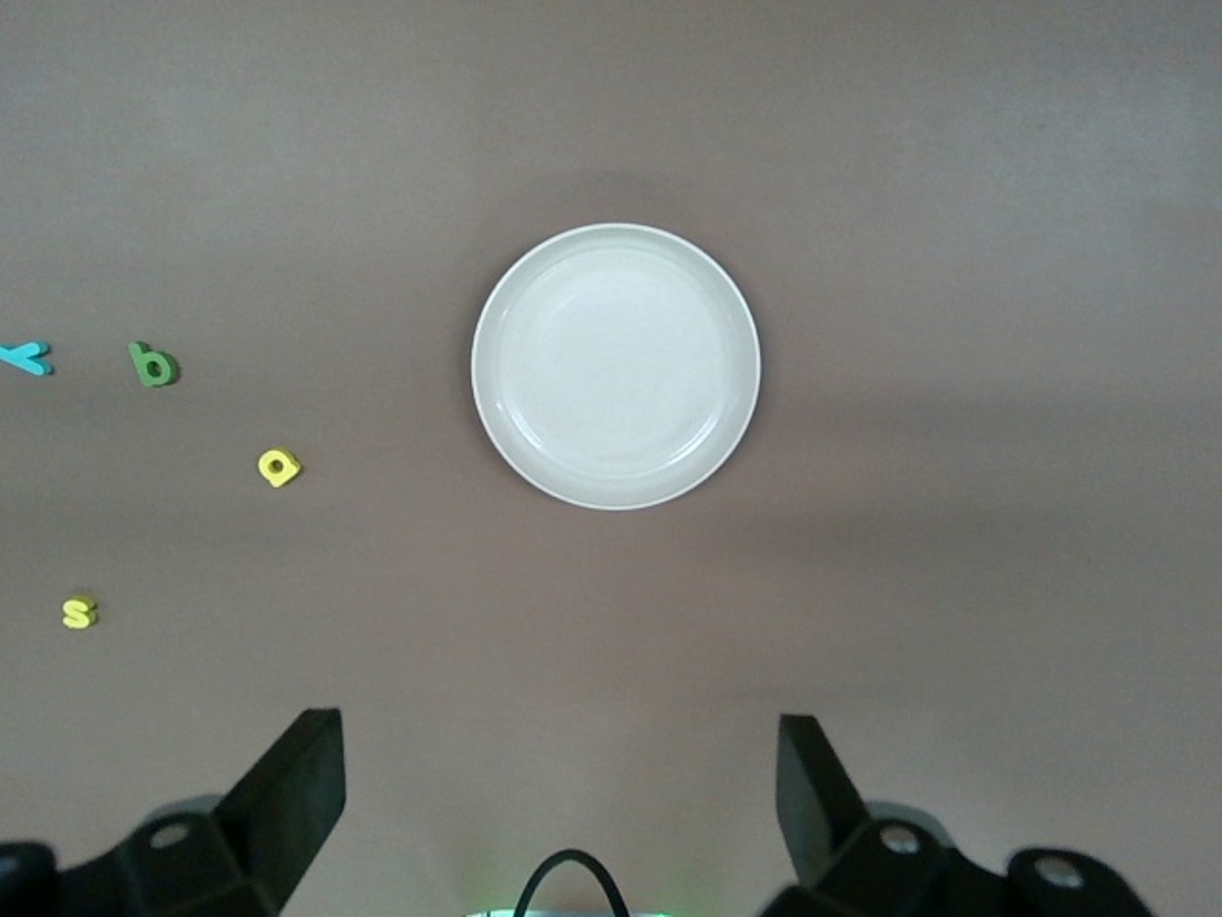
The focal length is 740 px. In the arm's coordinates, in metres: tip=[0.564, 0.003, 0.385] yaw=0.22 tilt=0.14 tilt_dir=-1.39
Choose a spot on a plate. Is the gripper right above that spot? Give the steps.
Plate: pixel (617, 342)
Going straight down, the gripper lands at: (597, 407)
Gap right in the picture ≈ 0.015 m
Gap up in the picture ≈ 0.047 m
Picture right, in the arm's axes = (cos(yaw), sin(yaw)) = (cos(0.22), sin(0.22)) = (0.976, 0.218)
Picture up, in the arm's axes = (-sin(yaw), cos(yaw)) = (-0.218, 0.976)
Move = gap right · picture right + gap up · picture up = 0.015 · (0.976, 0.218) + 0.047 · (-0.218, 0.976) = (0.004, 0.049) m
New position = tip + move = (0.564, 0.003) + (0.004, 0.049) = (0.568, 0.052) m
Length of the move = √(0.004² + 0.049²) = 0.049 m
Lined up (within 0.02 m)? 0.049 ≥ 0.02, so no
